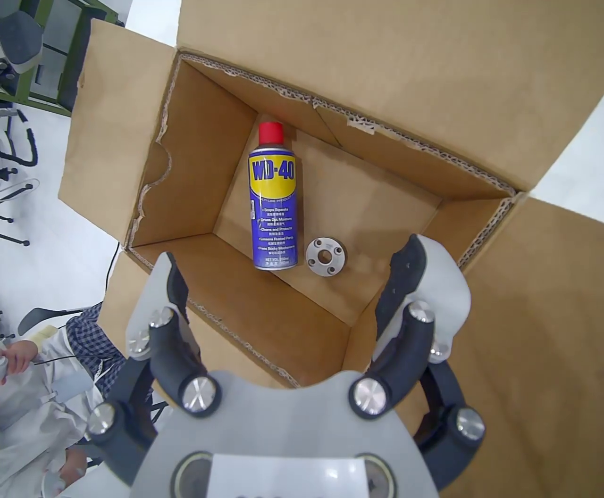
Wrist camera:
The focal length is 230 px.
Question: The point at column 235, row 365 vs the point at column 473, row 344, which is nearer the lens?
Answer: the point at column 473, row 344

Question: The point at column 272, row 471 vs the point at column 127, row 94, which is nearer the lens?
Answer: the point at column 272, row 471

Question: The point at column 431, row 59 vs the point at column 222, row 385, which is nearer the lens?
Answer: the point at column 222, row 385

Question: Estimate how far the point at column 473, row 344 lies from the point at column 272, row 471 in the physical scene. Report lengths in inches.
Answer: approximately 5.5in

Question: What's the distance between the point at column 222, row 385 and the point at column 127, row 94, in inches?
Answer: approximately 11.6in

Question: I'd like the distance from the camera to the point at column 132, row 78. Report lengths in inches.
Answer: approximately 8.5in

Question: Can you measure the point at column 431, row 59 to the point at column 235, row 365, in inches?
Answer: approximately 11.5in

